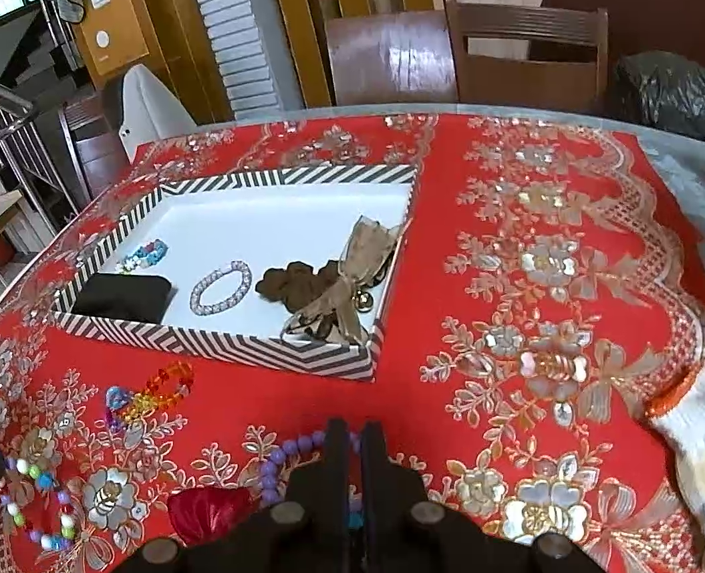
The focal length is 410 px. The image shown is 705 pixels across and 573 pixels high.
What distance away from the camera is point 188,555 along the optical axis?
2.50 inches

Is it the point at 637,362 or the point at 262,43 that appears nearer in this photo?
the point at 637,362

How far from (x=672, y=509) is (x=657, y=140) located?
0.562 m

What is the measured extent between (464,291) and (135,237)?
1.261ft

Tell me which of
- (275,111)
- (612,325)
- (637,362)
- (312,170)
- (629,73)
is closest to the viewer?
(637,362)

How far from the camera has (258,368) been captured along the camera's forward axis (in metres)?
0.286

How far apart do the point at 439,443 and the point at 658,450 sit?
0.469 feet

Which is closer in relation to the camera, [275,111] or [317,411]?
[317,411]

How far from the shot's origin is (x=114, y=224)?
0.527 m

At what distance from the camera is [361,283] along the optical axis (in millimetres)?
290

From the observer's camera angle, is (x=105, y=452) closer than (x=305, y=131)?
Yes

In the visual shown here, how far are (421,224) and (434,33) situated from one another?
0.773 m

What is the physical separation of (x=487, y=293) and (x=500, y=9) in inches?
32.50

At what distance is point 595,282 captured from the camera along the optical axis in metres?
0.291

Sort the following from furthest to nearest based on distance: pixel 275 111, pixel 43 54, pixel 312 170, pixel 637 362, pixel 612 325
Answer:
pixel 43 54
pixel 275 111
pixel 312 170
pixel 612 325
pixel 637 362

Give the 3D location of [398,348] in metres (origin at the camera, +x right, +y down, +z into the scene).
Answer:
(0.032, 0.042, 0.279)

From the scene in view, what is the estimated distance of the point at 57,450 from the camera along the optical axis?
252 millimetres

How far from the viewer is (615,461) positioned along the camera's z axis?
187 mm

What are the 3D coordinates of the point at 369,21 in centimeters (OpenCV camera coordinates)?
(4.6, -70.8, 92.5)

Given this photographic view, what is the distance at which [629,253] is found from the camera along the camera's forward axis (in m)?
0.308

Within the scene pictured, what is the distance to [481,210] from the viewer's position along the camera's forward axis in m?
0.384

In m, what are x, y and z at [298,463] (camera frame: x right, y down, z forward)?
(-0.032, 0.105, 0.227)

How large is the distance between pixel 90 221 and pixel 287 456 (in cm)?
55.4
